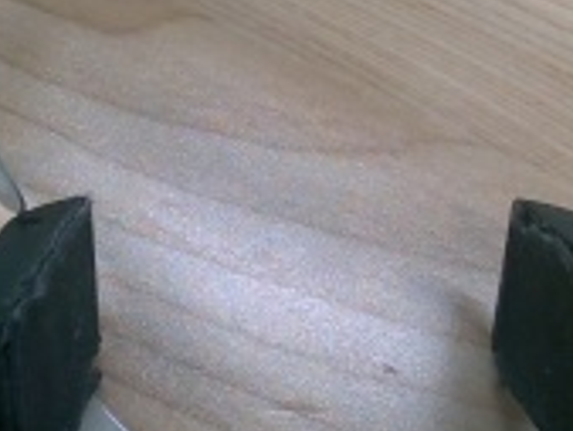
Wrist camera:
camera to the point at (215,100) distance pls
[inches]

5.1 inches

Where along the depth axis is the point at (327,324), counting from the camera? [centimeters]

10.9 centimeters

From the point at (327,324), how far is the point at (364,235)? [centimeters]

1.6 centimeters

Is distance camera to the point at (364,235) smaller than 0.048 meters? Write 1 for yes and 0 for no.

0

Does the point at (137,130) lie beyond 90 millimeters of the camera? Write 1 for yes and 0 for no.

1

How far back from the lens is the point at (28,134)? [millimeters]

123 millimeters

